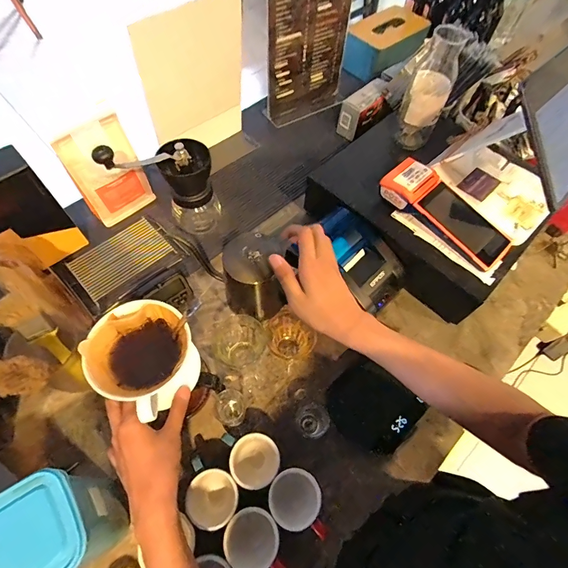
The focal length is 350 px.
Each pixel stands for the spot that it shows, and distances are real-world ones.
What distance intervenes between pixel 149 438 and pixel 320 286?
0.26 m

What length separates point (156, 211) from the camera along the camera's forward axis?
723 millimetres

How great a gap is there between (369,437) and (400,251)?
30.2 centimetres

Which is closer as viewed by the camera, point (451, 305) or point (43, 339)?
point (43, 339)

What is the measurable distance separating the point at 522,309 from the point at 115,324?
2.123 feet

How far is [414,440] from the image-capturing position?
51.9cm

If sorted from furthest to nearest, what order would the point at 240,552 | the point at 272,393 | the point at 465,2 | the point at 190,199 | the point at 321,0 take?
the point at 465,2, the point at 321,0, the point at 190,199, the point at 272,393, the point at 240,552

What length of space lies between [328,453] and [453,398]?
214mm

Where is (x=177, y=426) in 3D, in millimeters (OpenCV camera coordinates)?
(-125, 168, 411)

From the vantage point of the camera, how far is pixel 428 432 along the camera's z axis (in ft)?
1.72

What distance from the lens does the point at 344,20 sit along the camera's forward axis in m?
0.73

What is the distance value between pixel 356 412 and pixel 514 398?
8.96 inches

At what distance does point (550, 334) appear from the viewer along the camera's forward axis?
634 mm

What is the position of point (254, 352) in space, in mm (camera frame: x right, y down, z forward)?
(-49, 113, 574)

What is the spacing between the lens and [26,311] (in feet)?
1.42

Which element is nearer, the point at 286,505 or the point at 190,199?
the point at 286,505

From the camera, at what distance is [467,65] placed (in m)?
0.63

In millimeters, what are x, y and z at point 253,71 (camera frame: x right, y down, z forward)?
(-65, -447, 734)

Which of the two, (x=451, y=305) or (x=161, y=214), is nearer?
(x=451, y=305)

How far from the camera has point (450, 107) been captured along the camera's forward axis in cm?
74.0

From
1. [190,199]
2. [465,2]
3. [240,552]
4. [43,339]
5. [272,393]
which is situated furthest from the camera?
[465,2]

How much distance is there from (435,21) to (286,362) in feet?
3.04

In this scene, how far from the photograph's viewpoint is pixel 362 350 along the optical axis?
411 millimetres
